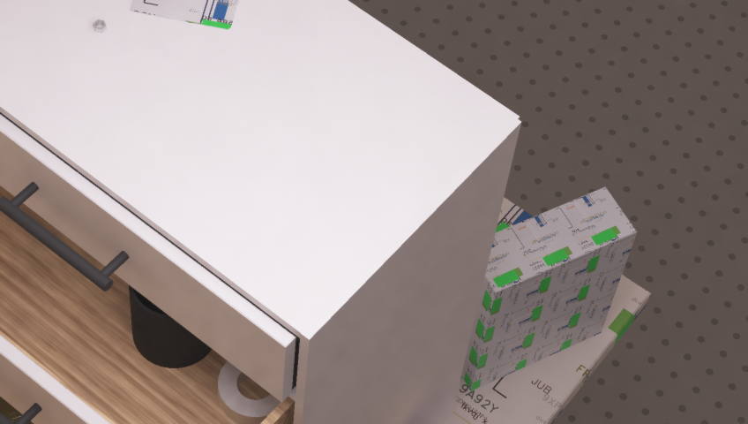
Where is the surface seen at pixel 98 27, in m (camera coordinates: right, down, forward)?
(-0.227, -0.151, 1.508)

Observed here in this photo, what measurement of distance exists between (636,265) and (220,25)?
1.37 meters

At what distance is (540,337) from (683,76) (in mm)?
1159

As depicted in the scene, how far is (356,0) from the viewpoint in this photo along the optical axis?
3.02 metres

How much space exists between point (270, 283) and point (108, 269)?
143 millimetres

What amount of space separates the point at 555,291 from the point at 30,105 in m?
0.62

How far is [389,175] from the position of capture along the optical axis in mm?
1455

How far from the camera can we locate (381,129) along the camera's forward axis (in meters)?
1.48

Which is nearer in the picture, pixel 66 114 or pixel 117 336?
pixel 66 114

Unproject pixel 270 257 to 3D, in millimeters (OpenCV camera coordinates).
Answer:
(-79, 35, 1405)

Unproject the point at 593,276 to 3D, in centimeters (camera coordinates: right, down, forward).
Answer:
(22.3, 6.6, 186.3)

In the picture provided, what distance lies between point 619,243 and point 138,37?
1.866 ft

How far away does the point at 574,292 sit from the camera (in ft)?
6.14

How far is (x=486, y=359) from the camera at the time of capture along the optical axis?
1.90 metres

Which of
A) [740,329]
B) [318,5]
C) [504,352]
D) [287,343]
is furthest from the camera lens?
[740,329]

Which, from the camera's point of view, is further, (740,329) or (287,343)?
(740,329)

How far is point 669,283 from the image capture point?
275.8 centimetres

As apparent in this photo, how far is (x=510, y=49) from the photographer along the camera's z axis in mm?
2983

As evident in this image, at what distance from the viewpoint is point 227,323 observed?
4.657 ft

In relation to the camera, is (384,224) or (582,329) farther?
(582,329)

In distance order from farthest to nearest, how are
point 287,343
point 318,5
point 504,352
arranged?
point 504,352 > point 318,5 > point 287,343

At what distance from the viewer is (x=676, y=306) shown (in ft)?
8.98

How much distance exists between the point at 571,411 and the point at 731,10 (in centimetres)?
82.1
